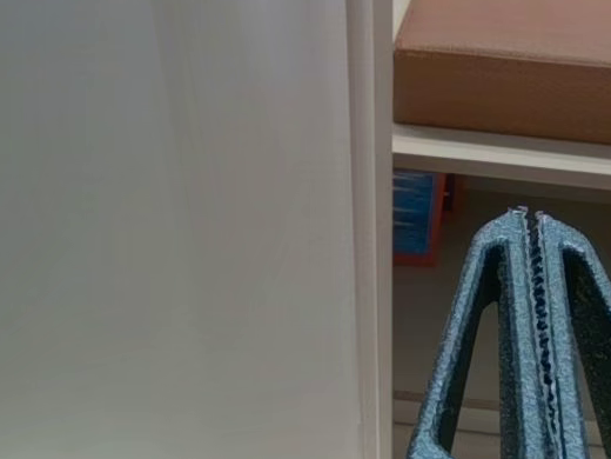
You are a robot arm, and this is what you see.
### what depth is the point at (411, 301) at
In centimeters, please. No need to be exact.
around 106 centimeters

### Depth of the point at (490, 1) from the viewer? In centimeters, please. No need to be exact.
around 84 centimeters

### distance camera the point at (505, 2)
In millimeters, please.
around 831 millimeters

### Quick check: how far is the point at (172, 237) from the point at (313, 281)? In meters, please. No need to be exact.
around 0.11 meters

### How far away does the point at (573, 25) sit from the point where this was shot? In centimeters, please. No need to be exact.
around 78 centimeters

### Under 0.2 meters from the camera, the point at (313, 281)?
no

